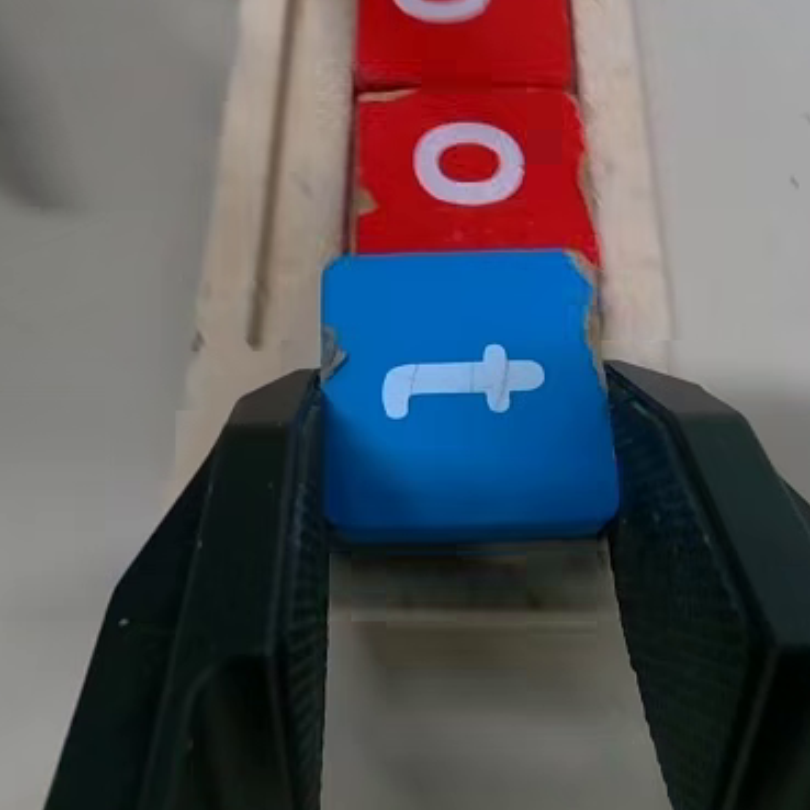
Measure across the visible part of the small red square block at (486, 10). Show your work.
Physical size: about 3.1 cm
Endpoints: (358, 10), (567, 10)
Apparent size = 567 - 358 = 209 px
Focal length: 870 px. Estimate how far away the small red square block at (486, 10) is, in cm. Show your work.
Depth = focal length * physical size / apparent size = 870 * 3.1 / 209 = 12.9 cm
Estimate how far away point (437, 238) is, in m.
0.110
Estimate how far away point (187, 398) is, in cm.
10.8
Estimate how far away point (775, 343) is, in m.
0.110
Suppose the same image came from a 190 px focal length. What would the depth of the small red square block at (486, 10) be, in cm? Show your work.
Depth = focal length * physical size / apparent size = 190 * 3.1 / 209 = 2.8 cm
